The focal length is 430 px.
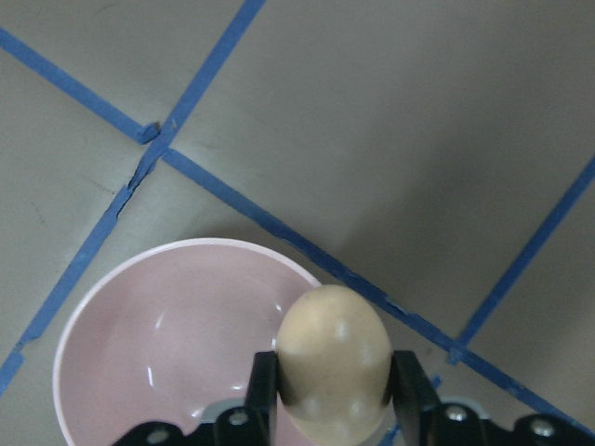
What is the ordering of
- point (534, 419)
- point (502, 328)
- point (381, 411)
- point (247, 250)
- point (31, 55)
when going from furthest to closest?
point (502, 328), point (31, 55), point (247, 250), point (381, 411), point (534, 419)

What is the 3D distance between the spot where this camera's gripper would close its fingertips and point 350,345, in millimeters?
15

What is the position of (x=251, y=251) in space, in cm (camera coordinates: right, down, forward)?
(-2.6, 1.5, 22.3)

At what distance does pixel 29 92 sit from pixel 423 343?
291 millimetres

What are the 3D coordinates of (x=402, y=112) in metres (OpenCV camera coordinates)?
(0.063, -0.068, 0.268)

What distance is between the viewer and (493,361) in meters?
0.290

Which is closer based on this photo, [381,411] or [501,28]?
[381,411]

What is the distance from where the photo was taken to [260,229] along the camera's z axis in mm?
271

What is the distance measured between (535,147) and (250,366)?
229 millimetres

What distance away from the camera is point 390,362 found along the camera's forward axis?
0.159m

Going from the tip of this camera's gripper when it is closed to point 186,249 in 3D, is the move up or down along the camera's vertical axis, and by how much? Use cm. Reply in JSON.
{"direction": "up", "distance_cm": 4.4}

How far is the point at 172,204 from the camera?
26.6 cm

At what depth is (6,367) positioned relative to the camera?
272 mm

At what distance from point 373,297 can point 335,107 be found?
124mm

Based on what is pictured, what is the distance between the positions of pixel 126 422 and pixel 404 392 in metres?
0.185

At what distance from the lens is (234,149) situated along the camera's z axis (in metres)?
0.265

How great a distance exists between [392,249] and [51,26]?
0.806 feet

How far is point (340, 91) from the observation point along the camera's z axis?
0.867 ft

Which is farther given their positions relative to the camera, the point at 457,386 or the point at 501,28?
the point at 457,386

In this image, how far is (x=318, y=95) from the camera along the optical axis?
0.866 ft

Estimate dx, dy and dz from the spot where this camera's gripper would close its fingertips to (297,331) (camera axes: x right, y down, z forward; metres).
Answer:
(-0.014, -0.017, 0.002)

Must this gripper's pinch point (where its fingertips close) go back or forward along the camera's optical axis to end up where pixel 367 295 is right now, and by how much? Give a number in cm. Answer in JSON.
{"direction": "forward", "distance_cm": 11.9}

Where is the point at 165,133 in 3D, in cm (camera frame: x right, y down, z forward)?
(-8.2, -5.4, 26.1)

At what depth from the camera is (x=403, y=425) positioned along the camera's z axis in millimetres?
142

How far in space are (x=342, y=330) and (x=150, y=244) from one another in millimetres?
156

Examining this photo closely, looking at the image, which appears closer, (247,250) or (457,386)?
(247,250)

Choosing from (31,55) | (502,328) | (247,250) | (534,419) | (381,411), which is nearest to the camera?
(534,419)
